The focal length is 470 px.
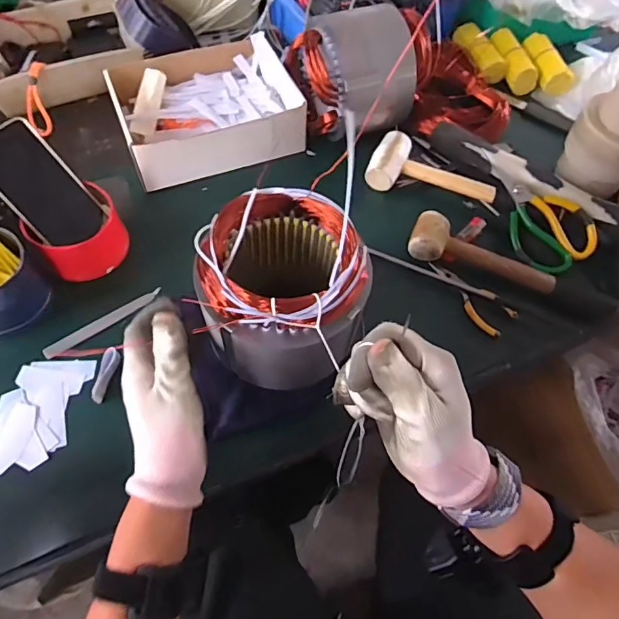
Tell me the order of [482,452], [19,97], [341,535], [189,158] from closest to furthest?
[482,452]
[189,158]
[19,97]
[341,535]

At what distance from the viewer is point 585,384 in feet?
2.854

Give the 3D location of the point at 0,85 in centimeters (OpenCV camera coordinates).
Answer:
(-44.4, -32.2, 67.7)

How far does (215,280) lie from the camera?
0.379 m

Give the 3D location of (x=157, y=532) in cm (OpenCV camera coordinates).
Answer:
(-10.8, 15.8, 33.3)

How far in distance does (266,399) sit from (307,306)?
0.566ft

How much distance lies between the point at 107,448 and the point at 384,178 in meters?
0.475

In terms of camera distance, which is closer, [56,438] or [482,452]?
[482,452]

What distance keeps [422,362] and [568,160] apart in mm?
516

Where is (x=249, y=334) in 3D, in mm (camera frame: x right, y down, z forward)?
(-51, 21, 398)

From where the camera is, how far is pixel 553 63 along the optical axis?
78.3 centimetres

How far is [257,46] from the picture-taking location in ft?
2.349

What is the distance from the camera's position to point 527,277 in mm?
586

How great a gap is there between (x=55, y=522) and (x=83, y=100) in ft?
2.023

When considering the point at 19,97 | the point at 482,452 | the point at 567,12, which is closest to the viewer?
the point at 482,452

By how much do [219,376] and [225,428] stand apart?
54 mm

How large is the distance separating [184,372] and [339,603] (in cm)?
45.2

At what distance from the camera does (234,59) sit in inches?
28.27

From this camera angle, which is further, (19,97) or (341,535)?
(341,535)

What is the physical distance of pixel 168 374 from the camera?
356 millimetres

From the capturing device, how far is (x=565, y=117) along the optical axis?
0.755 meters

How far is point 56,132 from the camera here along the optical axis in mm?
700
